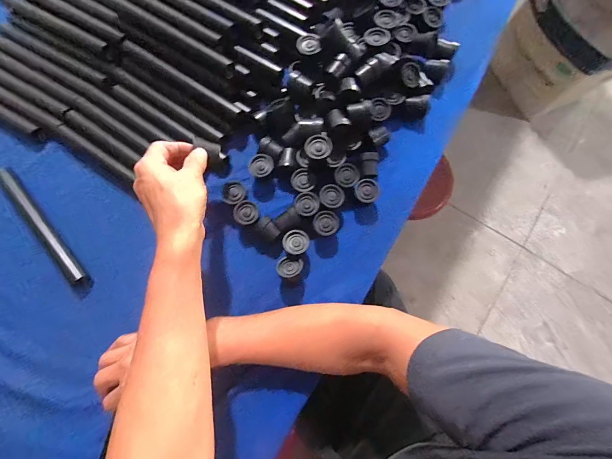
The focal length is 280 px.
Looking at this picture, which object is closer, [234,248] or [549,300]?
[234,248]

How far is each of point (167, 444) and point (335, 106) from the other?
0.436 m

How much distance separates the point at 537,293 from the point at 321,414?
1.041 metres

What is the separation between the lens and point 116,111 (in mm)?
449

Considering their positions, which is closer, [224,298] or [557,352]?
[224,298]

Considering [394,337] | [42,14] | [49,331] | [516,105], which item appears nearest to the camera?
[394,337]

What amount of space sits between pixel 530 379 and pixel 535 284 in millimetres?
1151

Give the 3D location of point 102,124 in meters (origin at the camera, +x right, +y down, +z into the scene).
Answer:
(-0.319, -0.164, 0.444)

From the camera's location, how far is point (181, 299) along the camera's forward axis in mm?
276

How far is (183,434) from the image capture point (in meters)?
0.235

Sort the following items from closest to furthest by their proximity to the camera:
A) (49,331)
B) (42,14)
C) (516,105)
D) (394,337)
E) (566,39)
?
(394,337)
(49,331)
(42,14)
(566,39)
(516,105)

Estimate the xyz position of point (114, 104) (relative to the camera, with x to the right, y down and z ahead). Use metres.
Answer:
(-0.305, -0.199, 0.450)

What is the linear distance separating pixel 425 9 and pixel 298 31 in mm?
208

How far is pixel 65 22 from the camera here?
17.98 inches

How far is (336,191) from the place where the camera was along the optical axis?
1.346 ft

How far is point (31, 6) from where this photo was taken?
1.525 ft

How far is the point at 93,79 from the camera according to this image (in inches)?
17.76

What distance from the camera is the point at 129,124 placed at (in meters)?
0.447

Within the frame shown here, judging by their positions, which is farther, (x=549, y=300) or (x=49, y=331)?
(x=549, y=300)

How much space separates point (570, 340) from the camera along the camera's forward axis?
1045 mm

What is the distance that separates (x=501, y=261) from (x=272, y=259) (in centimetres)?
109.7

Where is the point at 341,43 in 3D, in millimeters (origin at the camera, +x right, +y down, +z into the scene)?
(53, -276, 420)

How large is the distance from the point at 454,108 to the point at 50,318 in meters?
0.695
